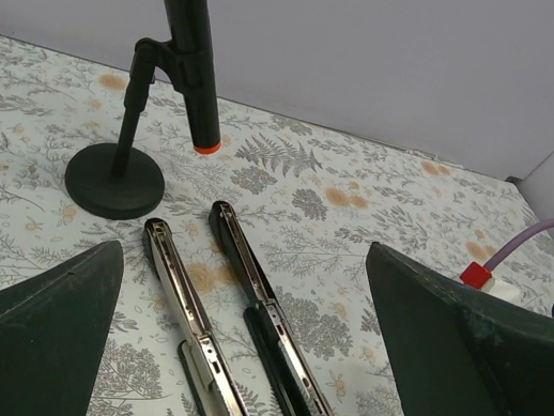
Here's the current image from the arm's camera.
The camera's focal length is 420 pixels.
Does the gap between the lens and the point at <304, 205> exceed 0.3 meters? Yes
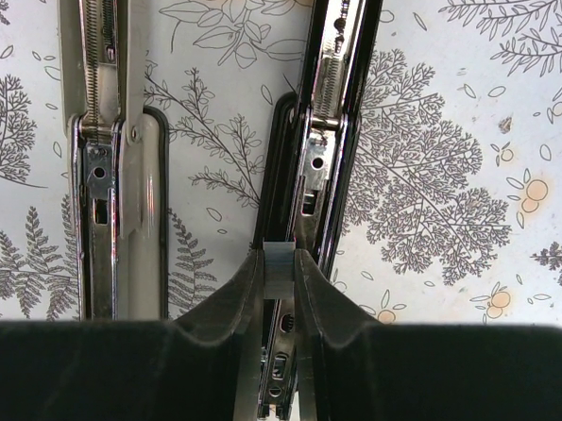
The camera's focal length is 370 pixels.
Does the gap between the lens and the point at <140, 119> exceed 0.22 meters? No
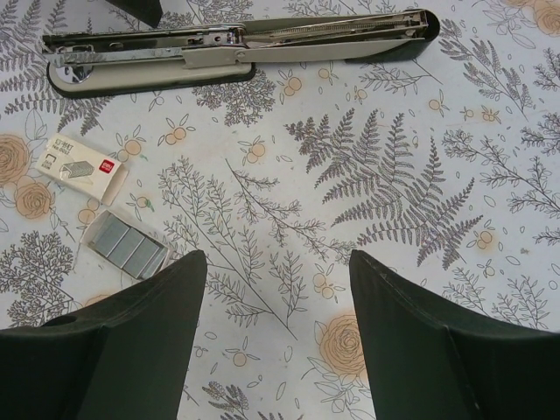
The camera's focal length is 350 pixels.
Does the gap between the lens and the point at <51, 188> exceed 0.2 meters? Yes
